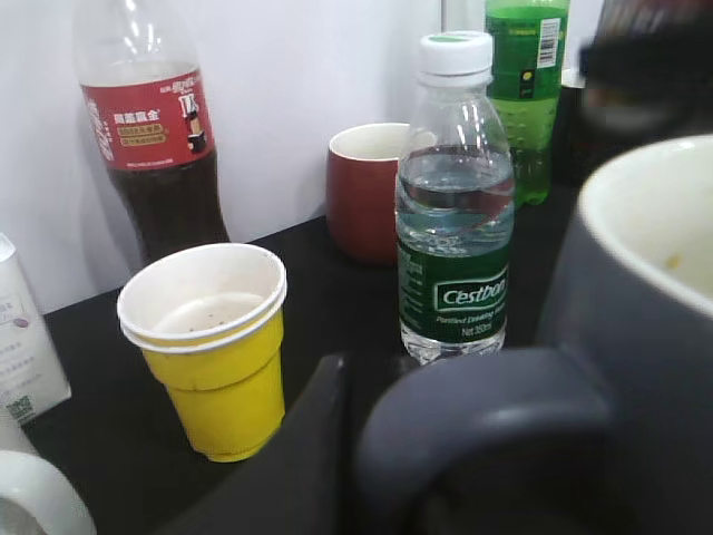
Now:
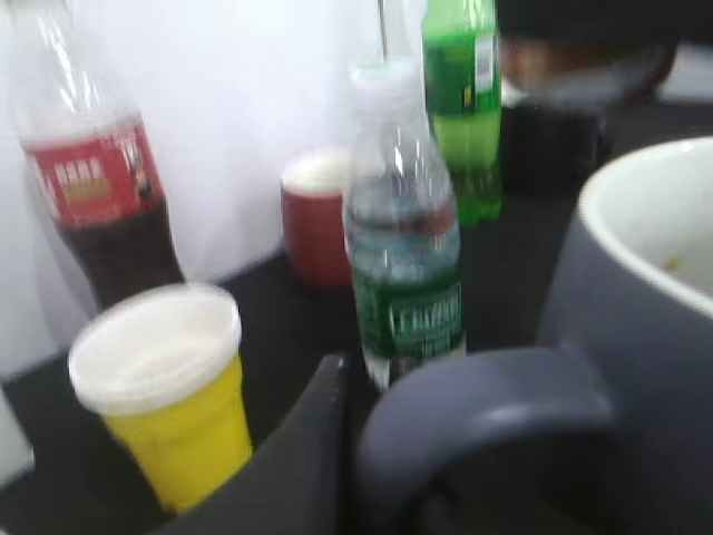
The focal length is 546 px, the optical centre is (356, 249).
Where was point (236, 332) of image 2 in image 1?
[282, 292]
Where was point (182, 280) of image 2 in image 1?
[225, 235]
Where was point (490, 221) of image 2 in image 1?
[536, 207]
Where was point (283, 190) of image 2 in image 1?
[329, 156]
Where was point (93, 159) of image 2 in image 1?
[150, 109]
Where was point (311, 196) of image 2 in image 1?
[358, 165]
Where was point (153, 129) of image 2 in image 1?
[207, 83]
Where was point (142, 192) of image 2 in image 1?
[195, 145]
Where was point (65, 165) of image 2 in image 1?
[122, 112]
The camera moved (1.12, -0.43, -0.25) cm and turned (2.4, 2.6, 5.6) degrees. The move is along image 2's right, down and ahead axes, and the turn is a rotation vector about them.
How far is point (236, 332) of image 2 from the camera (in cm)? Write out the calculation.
In image 1: (282, 292)
Lens distortion: small
With the camera's turn undone = (282, 292) rotated by (-2.4, -2.6, -5.6) degrees = (262, 324)
Shift in x = 262 − 236 = 26 px
Pixels from centre = 262 − 356 = -94 px
Depth = (focal length × move right − pixels from centre × move ahead) ÷ shift = (546 × 1.12 − (-94) × (-0.25)) ÷ 26 = (611.52 − 23.5) ÷ 26 = 588.02 ÷ 26 = 22.6 cm
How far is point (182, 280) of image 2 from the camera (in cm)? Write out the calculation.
In image 1: (225, 235)
Lens distortion: small
With the camera's turn undone = (225, 235) rotated by (-2.4, -2.6, -5.6) degrees = (199, 272)
Shift in x = 199 − 182 = 17 px
Pixels from centre = 199 − 356 = -157 px
Depth = (focal length × move right − pixels from centre × move ahead) ÷ shift = (546 × 1.12 − (-157) × (-0.25)) ÷ 17 = (611.52 − 39.25) ÷ 17 = 572.27 ÷ 17 = 33.7 cm
